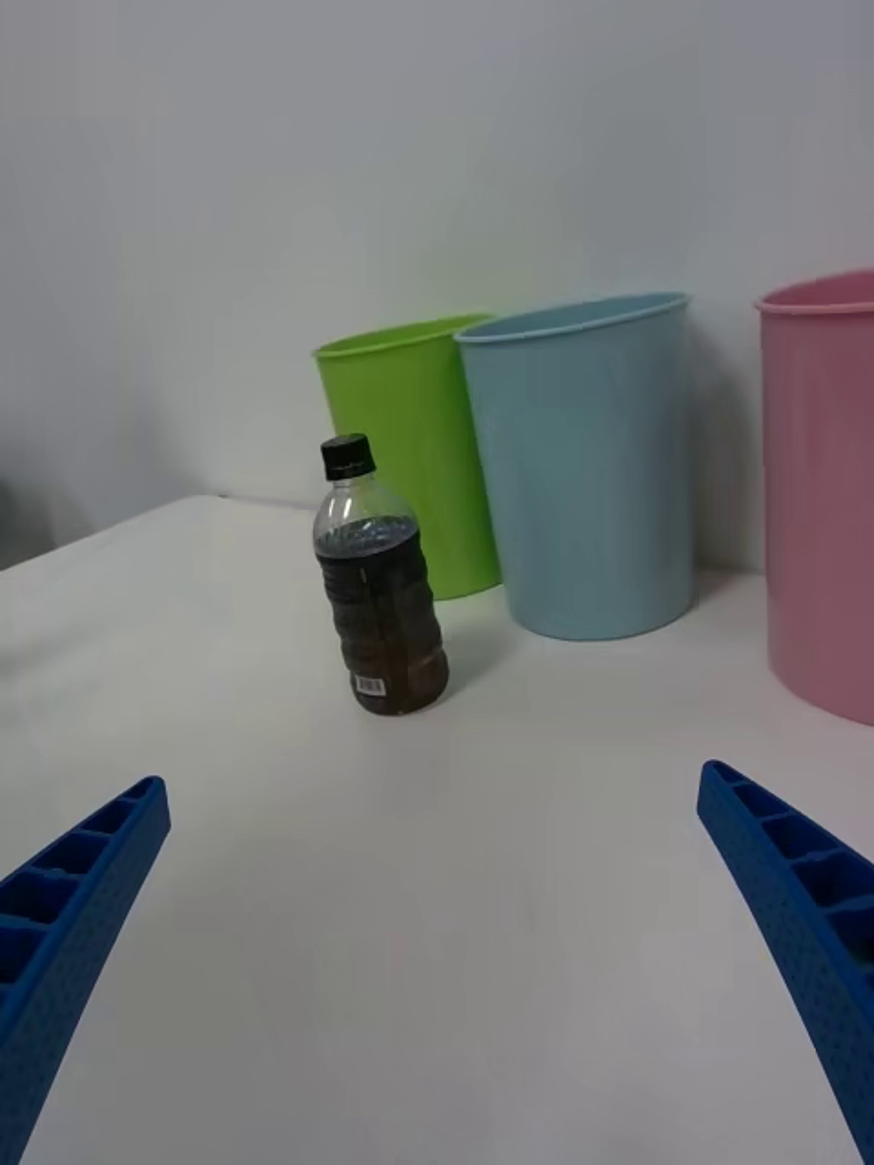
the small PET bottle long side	185 millimeters
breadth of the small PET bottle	64 millimeters
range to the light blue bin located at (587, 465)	463 millimeters
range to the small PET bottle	442 millimeters
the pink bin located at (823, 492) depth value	356 millimeters
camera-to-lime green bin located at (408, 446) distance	566 millimeters
